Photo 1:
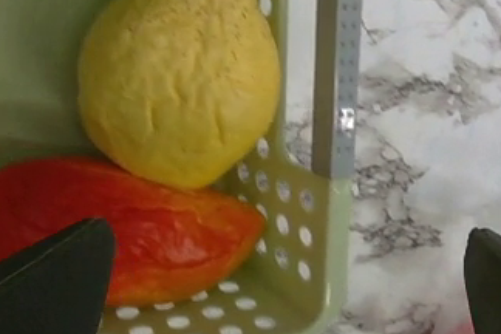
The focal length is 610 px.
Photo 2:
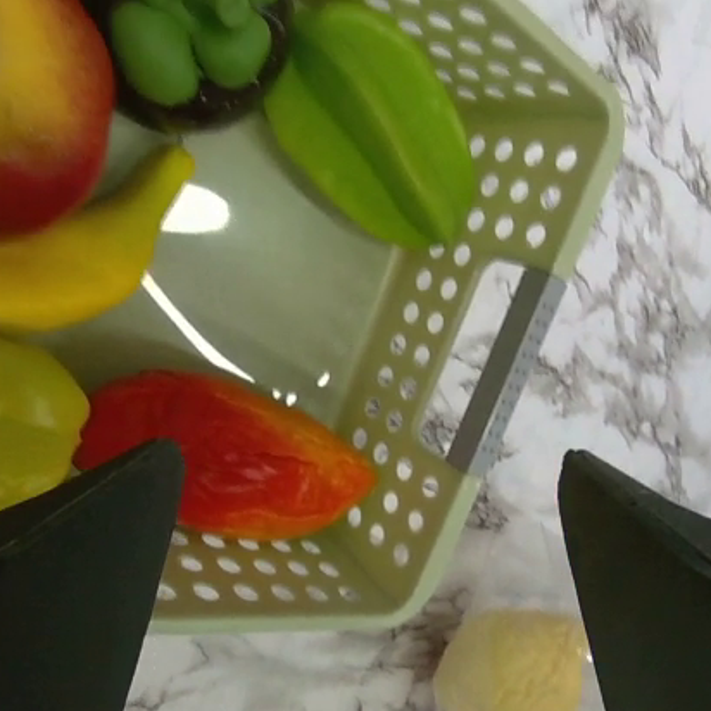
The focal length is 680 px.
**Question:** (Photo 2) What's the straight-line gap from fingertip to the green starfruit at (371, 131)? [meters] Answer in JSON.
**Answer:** {"answer_m": 0.126}

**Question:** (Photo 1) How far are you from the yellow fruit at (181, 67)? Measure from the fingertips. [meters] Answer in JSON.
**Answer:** {"answer_m": 0.076}

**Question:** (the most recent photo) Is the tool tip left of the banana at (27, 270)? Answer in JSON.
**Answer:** {"answer": false}

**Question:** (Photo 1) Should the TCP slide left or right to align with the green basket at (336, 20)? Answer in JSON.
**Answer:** {"answer": "right"}

